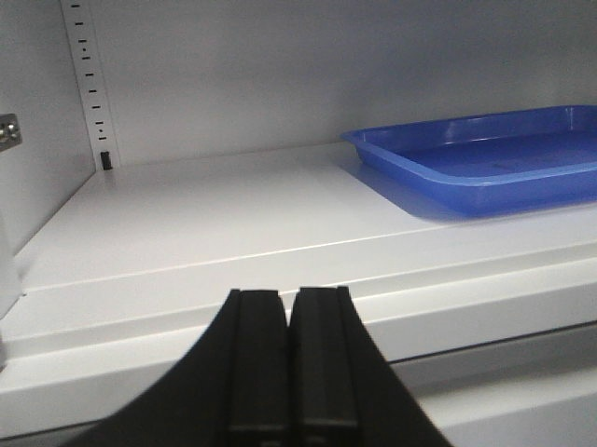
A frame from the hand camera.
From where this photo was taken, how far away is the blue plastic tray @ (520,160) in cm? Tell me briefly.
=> From where the picture was taken, the blue plastic tray @ (520,160) is about 45.6 cm away.
